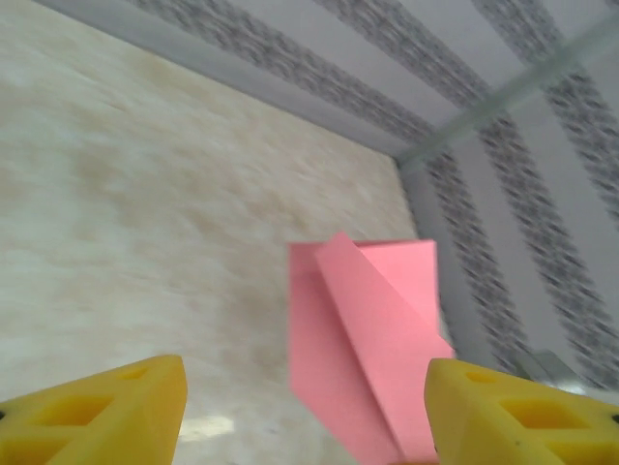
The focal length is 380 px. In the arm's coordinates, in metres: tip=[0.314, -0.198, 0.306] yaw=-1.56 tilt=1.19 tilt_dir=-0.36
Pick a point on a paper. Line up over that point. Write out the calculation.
Paper: pixel (364, 343)
Spot straight below the gripper: (31, 444)
Gap right in the image ≈ 0.098 m
Gap up in the image ≈ 0.044 m
Image right, in the arm's axes = (cos(yaw), sin(yaw)) = (cos(-1.56), sin(-1.56)) = (0.011, -1.000)
Image up, in the arm's axes = (-sin(yaw), cos(yaw)) = (1.000, 0.011)
Move = gap right × image right + gap up × image up = 0.098 × (0.011, -1.000) + 0.044 × (1.000, 0.011) = (0.045, -0.098) m
Goal = tip + move = (0.314, -0.198) + (0.045, -0.098) = (0.359, -0.296) m
Length of the move = √(0.045² + (-0.098)²) = 0.108 m
Lined up before the move (within 0.02 m)? 0.108 ≥ 0.02, so no
